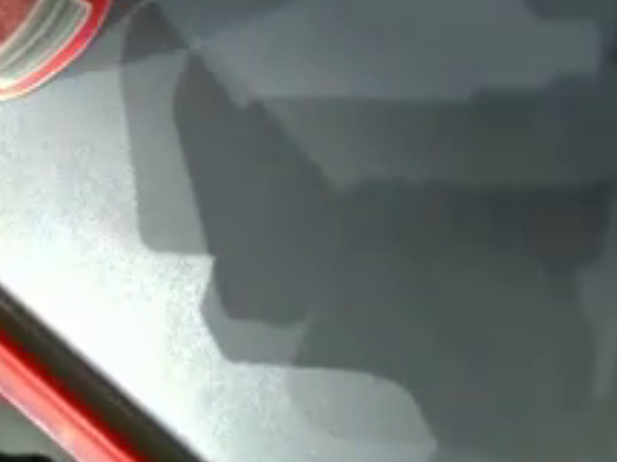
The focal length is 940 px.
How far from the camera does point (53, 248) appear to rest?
0.701ft

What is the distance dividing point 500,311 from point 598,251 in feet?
0.079

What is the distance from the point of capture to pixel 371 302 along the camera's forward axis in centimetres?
21.1

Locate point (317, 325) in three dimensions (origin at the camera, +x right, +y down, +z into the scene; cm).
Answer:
(0.2, 2.0, 21.2)

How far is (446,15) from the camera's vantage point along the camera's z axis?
0.208 m

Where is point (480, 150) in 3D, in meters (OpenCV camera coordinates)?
(0.038, -0.018, 0.209)

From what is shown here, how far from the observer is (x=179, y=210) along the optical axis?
212 millimetres

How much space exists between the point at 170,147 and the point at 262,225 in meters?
0.027

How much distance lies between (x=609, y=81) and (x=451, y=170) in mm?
39

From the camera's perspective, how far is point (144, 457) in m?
0.215

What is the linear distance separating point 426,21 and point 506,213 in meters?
0.045

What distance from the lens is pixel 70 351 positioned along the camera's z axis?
0.704 feet

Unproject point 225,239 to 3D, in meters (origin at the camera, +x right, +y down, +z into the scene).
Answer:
(-0.018, 0.002, 0.212)

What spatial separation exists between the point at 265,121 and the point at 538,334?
0.074 m

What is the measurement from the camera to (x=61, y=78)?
0.212 meters

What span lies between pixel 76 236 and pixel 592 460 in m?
0.121

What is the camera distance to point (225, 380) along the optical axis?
21.3 cm

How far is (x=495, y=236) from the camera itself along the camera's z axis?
210 millimetres
